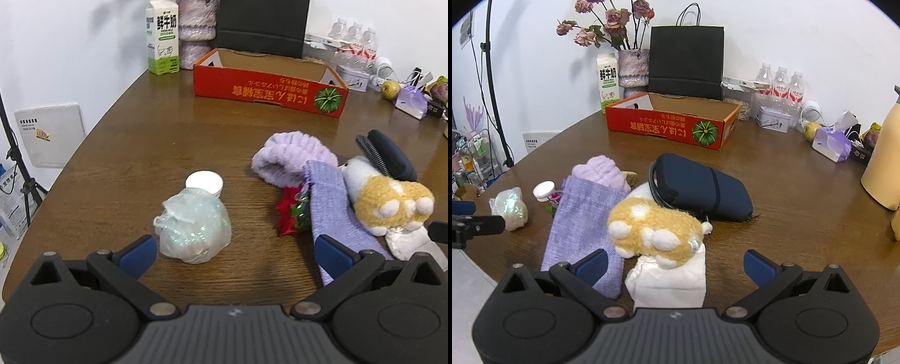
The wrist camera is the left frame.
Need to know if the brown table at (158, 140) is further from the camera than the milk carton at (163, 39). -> no
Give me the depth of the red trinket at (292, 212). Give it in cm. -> 22.0 cm
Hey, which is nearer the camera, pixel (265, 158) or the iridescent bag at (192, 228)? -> the iridescent bag at (192, 228)
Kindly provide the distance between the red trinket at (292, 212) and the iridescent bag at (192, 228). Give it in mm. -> 94 mm
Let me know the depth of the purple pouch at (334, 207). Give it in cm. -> 23.0 cm
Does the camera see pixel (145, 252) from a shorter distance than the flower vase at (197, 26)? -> yes
